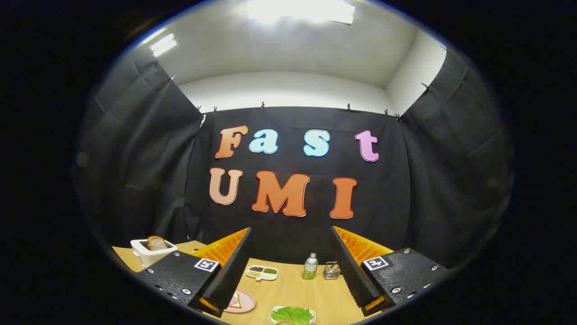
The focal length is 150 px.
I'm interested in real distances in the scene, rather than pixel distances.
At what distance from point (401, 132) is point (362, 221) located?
0.948 metres

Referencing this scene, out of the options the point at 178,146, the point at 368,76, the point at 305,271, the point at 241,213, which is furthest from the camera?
the point at 368,76

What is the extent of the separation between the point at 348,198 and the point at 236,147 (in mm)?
985

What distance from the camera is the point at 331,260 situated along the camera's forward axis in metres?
0.761

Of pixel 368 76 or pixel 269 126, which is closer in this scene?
pixel 269 126

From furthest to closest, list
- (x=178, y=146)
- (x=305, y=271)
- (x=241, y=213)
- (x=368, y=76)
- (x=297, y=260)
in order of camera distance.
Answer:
(x=368, y=76) > (x=178, y=146) > (x=241, y=213) > (x=297, y=260) > (x=305, y=271)

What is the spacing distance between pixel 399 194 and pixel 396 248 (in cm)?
47.2

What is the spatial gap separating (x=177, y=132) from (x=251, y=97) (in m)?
1.679

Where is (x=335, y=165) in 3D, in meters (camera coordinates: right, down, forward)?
(0.298, -0.019, 1.001)

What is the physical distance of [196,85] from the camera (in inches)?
99.93

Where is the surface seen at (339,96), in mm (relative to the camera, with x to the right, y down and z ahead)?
(878, -1534, 2373)

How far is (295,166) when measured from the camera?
1.027 m

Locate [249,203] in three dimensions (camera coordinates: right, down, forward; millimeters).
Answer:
(-305, 284, 974)

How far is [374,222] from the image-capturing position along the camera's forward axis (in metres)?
0.816

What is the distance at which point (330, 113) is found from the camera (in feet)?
4.008

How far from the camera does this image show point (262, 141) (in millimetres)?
1149

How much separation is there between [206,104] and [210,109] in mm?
1086

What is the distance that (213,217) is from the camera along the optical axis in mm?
998

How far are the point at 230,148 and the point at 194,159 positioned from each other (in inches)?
16.87

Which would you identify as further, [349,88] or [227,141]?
[349,88]

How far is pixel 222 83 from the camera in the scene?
8.165 feet

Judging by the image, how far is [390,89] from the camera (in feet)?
7.748
